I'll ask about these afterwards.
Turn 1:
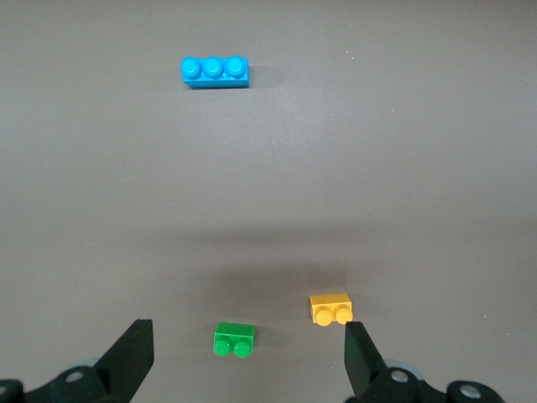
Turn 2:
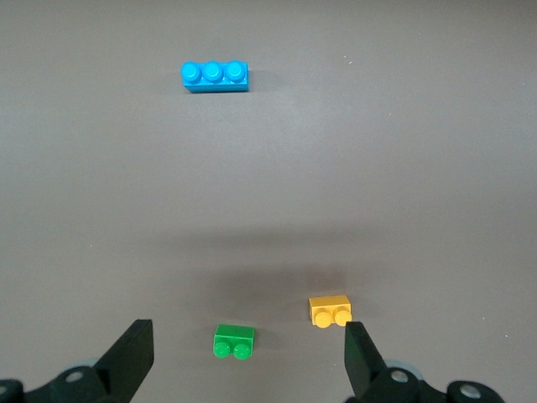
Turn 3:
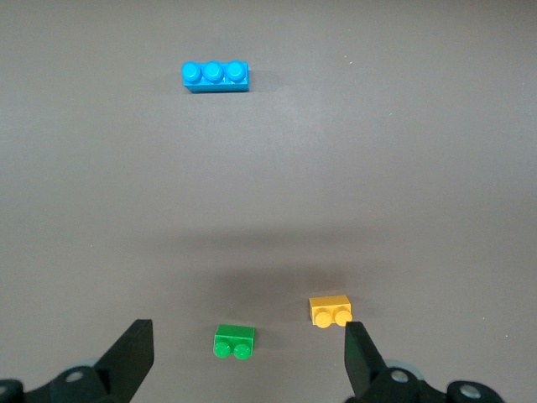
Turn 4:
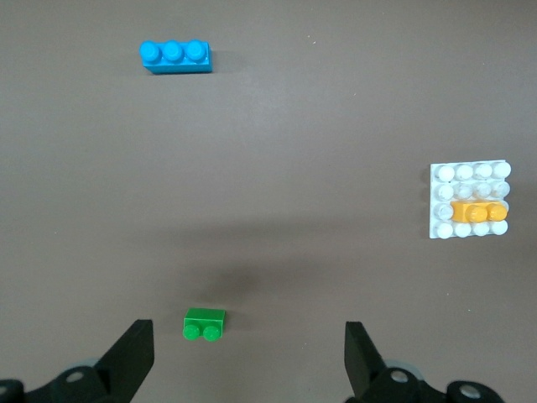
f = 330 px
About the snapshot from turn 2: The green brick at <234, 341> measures 6.4 centimeters across.
